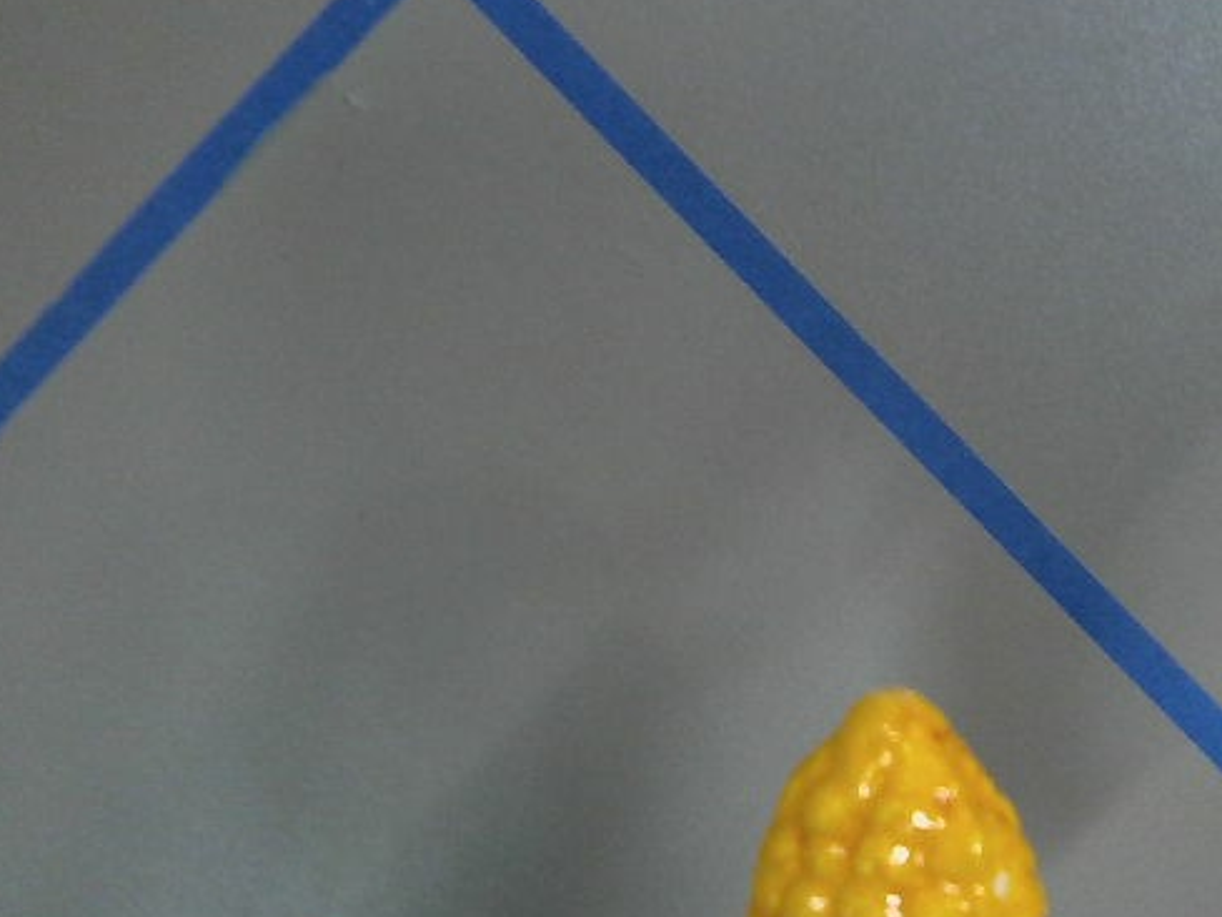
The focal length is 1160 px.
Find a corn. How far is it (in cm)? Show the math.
Position in the image: (897, 900)
Edges: (759, 858), (1032, 858)
Size in pixels = 1032 - 759 = 273 px
Actual size ≈ 3.8 cm
Depth = focal length × actual size / size in pixels = 1160 × 3.8 / 273 = 16.1 cm
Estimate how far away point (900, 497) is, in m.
0.255
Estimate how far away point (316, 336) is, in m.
0.251
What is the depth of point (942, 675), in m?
0.260
